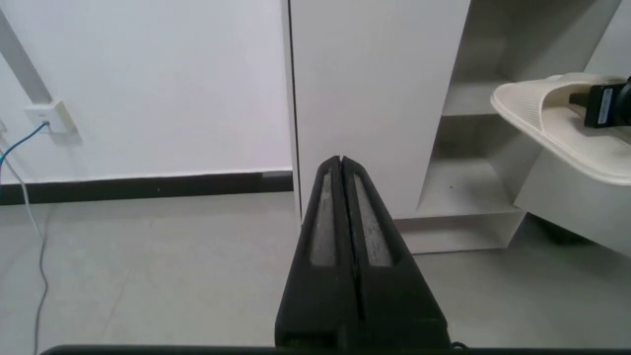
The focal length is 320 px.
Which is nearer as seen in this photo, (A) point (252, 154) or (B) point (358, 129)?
(B) point (358, 129)

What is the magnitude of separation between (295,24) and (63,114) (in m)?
0.604

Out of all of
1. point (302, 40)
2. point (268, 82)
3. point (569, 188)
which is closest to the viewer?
point (302, 40)

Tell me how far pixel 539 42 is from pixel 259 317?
0.718 m

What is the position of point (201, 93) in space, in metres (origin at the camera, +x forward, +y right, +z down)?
(0.703, -0.244, -0.193)

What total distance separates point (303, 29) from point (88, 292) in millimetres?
675

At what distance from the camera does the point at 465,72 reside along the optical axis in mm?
666

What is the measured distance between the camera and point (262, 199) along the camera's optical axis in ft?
2.757

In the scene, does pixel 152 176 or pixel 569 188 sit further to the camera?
pixel 152 176

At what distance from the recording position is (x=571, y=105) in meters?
0.340

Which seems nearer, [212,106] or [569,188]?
[569,188]

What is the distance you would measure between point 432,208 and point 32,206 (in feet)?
3.228

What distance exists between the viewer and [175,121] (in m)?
0.738

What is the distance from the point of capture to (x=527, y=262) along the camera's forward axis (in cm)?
71.3

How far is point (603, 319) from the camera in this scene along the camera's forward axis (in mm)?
618

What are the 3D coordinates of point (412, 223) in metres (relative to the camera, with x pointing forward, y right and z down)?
(0.737, 0.228, 0.096)

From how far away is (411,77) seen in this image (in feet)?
1.498

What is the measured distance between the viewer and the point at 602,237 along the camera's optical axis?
57.6 centimetres

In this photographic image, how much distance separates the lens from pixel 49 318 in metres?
0.627

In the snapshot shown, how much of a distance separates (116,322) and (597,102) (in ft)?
2.633

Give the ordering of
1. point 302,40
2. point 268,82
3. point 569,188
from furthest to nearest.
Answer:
point 268,82, point 569,188, point 302,40

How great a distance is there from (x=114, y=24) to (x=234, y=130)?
0.305 m

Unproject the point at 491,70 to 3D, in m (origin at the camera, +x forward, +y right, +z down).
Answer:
(0.678, 0.381, -0.236)
